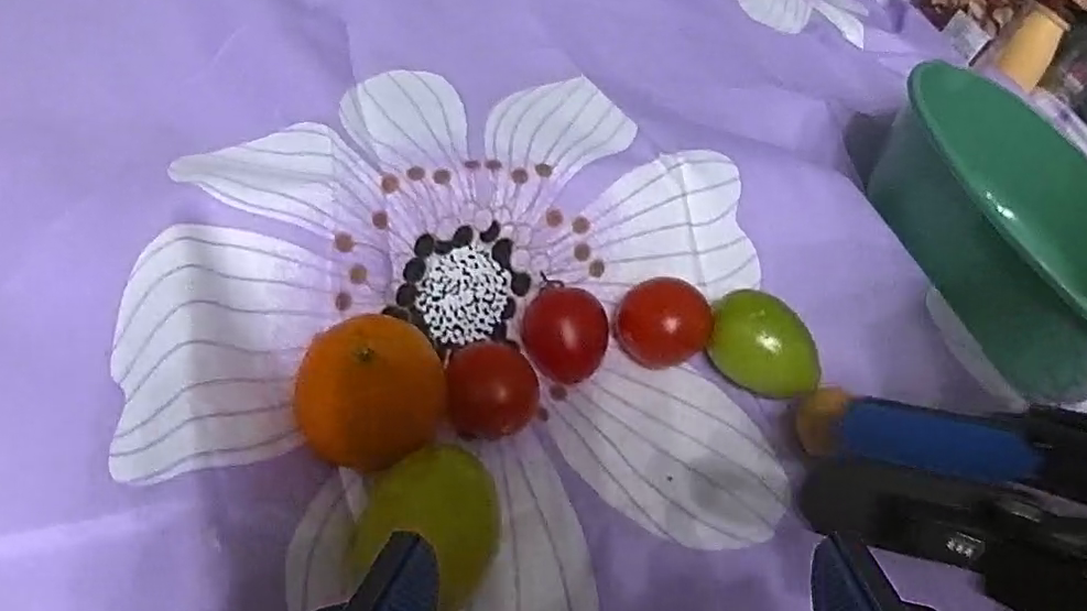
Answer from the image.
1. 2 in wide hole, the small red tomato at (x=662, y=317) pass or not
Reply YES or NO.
YES
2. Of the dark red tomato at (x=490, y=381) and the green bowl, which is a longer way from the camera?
Between the green bowl and the dark red tomato at (x=490, y=381), the one that lies farther from the camera is the green bowl.
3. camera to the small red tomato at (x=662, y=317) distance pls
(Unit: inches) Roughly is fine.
In camera coordinates, the small red tomato at (x=662, y=317) has a depth of 9 in.
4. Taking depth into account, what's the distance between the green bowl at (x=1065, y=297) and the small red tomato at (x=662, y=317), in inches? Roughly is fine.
The real-world distance between the green bowl at (x=1065, y=297) and the small red tomato at (x=662, y=317) is approximately 6 in.
